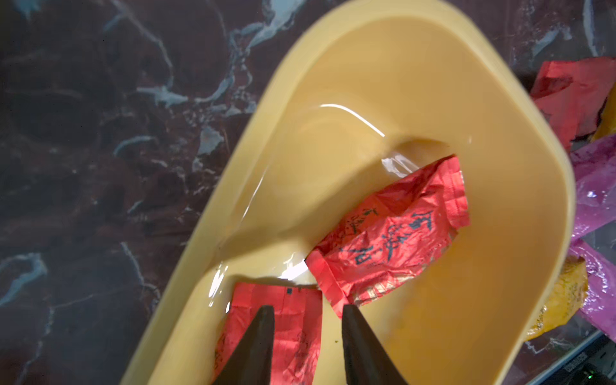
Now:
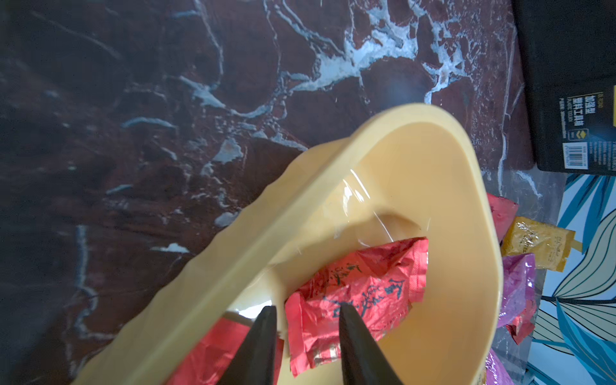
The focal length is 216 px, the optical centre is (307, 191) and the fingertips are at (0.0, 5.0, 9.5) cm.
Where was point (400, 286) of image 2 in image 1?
[428, 218]
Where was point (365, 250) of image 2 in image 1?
[384, 189]
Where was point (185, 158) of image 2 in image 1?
[174, 162]
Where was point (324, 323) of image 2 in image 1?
[351, 271]
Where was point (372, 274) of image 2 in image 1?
[390, 214]
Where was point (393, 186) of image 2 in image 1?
[398, 110]
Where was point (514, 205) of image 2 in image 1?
[612, 61]
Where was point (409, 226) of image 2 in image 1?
[435, 146]
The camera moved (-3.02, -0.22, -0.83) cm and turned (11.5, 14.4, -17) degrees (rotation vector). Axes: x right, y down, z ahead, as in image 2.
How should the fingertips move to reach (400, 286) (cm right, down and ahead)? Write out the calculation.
Match in image 1: (428, 218)
Lens distortion: small
Corrected for the turn = (428, 218) rotated by (-11.5, -14.4, 17) degrees = (351, 284)
Shift in x = 351 − 400 = -49 px
Pixels from centre = 351 − 307 = 44 px
Depth = (focal length × move right − pixels from centre × move ahead) ÷ shift = (216 × (-3.02) − 44 × (-0.83)) ÷ (-49) = (-652.32 − (-36.52)) ÷ (-49) = -615.8 ÷ (-49) = 12.6 cm
Right of the camera ≈ 5.4 cm
Down from the camera ≈ 5.2 cm
From the fingertips = (right, down, depth) − fingertips = (5.4, 5.2, 12.6) − (0.0, 5.0, 9.5) = (5.4, 0.2, 3.1) cm
Would closing now pinch that exact spot? no
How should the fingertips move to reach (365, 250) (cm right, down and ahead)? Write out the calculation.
Match in image 1: (384, 189)
Lens distortion: small
Corrected for the turn = (384, 189) rotated by (-11.5, -14.4, 17) degrees = (320, 246)
Shift in x = 320 − 365 = -45 px
Pixels from centre = 320 − 307 = 13 px
Depth = (focal length × move right − pixels from centre × move ahead) ÷ shift = (216 × (-3.02) − 13 × (-0.83)) ÷ (-45) = (-652.32 − (-10.79)) ÷ (-45) = -641.53 ÷ (-45) = 14.3 cm
Right of the camera ≈ 3.9 cm
Down from the camera ≈ 3.6 cm
From the fingertips = (right, down, depth) − fingertips = (3.9, 3.6, 14.3) − (0.0, 5.0, 9.5) = (3.9, -1.4, 4.8) cm
Would closing now pinch that exact spot? no
